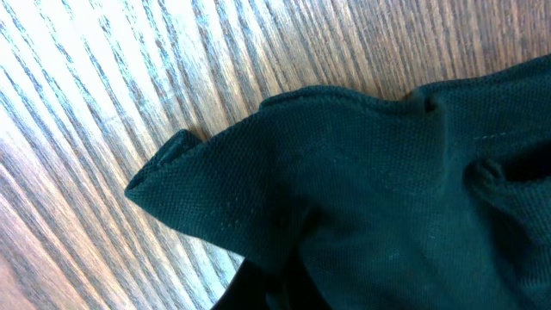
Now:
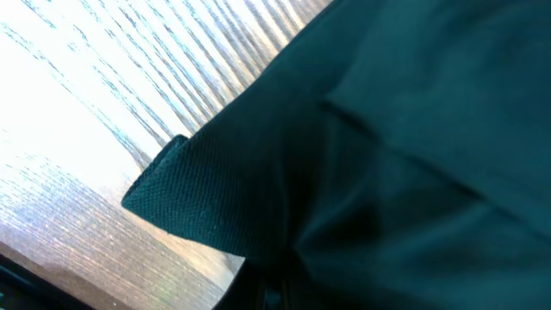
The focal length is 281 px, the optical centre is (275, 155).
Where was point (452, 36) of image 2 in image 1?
[502, 255]
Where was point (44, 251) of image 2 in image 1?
out of view
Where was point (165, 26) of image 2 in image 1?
[90, 107]
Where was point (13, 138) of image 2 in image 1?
out of view
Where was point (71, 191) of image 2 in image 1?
out of view
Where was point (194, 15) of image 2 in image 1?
[140, 108]
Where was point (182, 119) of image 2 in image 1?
[87, 231]
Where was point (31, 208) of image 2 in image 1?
out of view
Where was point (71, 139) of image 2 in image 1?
out of view
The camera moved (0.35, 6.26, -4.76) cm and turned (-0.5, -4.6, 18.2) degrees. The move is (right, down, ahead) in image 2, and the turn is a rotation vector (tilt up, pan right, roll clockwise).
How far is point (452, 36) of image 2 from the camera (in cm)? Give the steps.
Same point in image 1: (502, 255)
Lens distortion: small
Without the rotation = (502, 255) rotated by (0.5, 4.6, -18.2) degrees = (563, 175)
Parallax in y = 175 − 36 = 139 px
Pixels from centre = 175 − 155 = 20 px
Depth = (focal length × move down − pixels from centre × move ahead) / parallax = (281 × 6.26 − 20 × (-4.76)) / 139 = (1759.06 − (-95.2)) / 139 = 1854.26 / 139 = 13.3 cm
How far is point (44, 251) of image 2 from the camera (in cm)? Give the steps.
Same point in image 1: out of view, so can't triangulate
Depth by eye ≈ 18.0 cm
